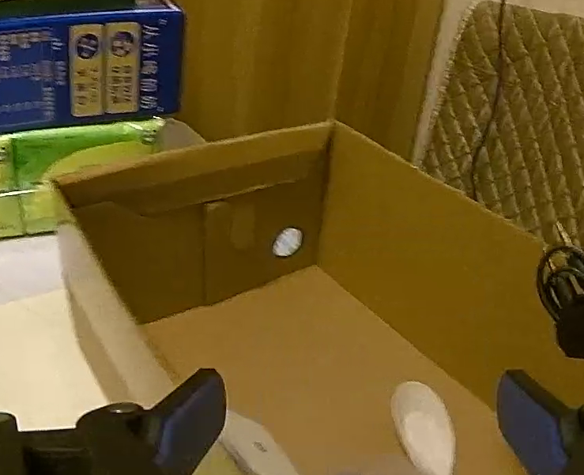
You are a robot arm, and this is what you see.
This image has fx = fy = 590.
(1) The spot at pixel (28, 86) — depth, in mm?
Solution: About 421 millimeters
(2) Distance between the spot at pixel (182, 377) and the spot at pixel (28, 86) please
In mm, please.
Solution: About 253 millimeters
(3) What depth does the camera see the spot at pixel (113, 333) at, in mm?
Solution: About 260 millimeters
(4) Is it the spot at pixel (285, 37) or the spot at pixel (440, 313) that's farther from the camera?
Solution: The spot at pixel (285, 37)
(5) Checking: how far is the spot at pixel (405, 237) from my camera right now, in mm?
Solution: About 394 millimeters
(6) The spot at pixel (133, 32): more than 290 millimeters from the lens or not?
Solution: Yes
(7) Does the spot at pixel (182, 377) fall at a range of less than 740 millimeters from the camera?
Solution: Yes
